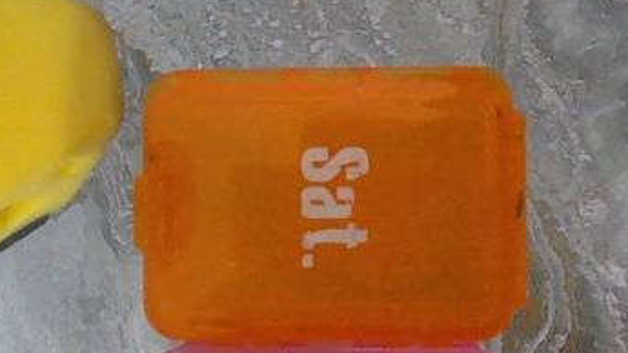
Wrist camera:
Along the camera's viewing axis, the lid @ [319, 206] is 7.3 centimetres out.
The true width of the lid @ [319, 206] is 2.8 centimetres.
A ruler laid along the lid @ [319, 206] would read about 4.0 centimetres.
